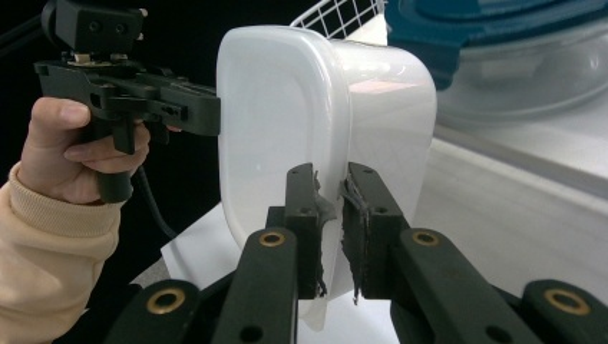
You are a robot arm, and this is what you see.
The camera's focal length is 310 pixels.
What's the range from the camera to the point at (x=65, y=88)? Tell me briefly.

From where the picture was taken, the point at (x=65, y=88) is about 21.2 cm away.

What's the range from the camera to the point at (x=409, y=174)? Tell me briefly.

From where the picture was taken, the point at (x=409, y=174) is about 16.5 cm away.

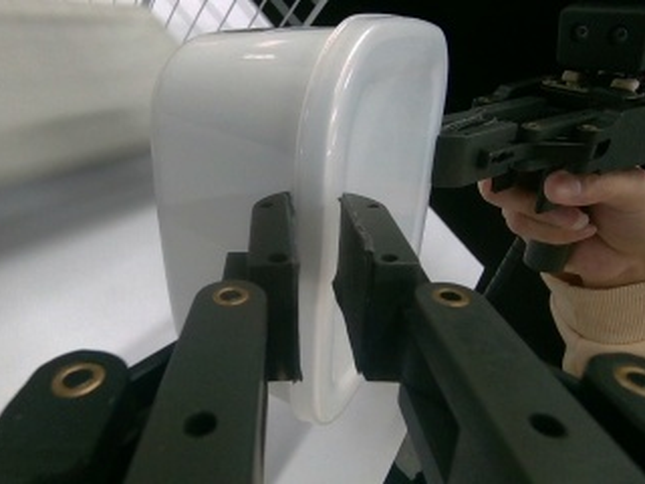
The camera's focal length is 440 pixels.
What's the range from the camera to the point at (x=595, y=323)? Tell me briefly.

From where the picture was taken, the point at (x=595, y=323) is about 30.3 cm away.

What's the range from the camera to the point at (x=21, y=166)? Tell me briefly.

From where the picture was taken, the point at (x=21, y=166) is about 24.1 cm away.

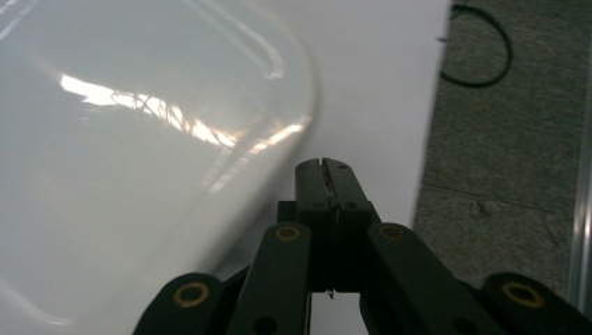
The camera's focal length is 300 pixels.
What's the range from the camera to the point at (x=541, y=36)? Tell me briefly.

From where the picture was taken, the point at (x=541, y=36) is about 89.1 cm away.

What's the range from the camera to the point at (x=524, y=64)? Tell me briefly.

From where the picture was taken, the point at (x=524, y=64) is about 87.7 cm away.

